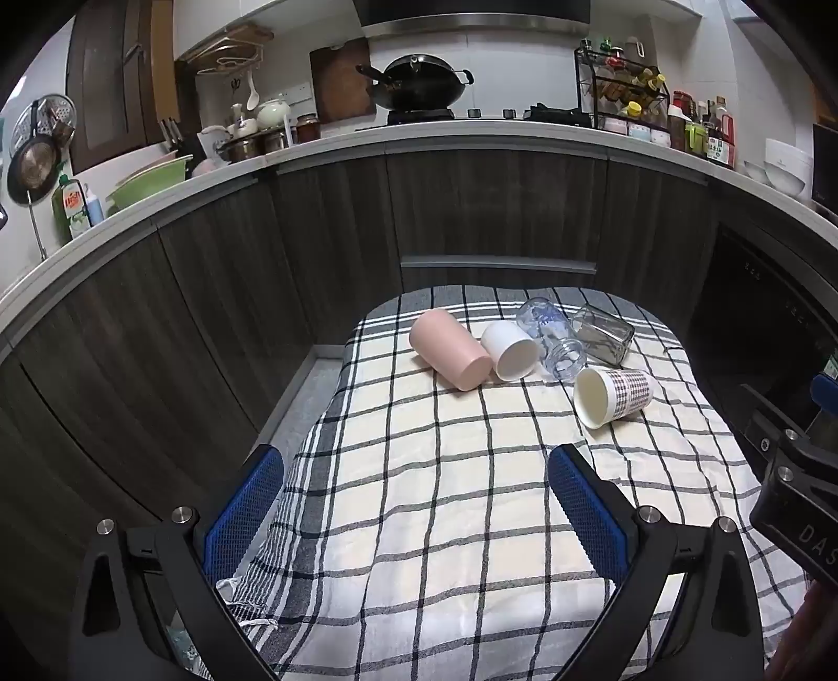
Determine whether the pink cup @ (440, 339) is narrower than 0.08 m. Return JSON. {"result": true}
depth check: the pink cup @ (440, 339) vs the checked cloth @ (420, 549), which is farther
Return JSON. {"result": "pink cup"}
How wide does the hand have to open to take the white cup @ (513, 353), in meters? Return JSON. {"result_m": 0.060}
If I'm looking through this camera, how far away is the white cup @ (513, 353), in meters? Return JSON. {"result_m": 0.401}
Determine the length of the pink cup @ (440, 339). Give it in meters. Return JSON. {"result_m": 0.121}
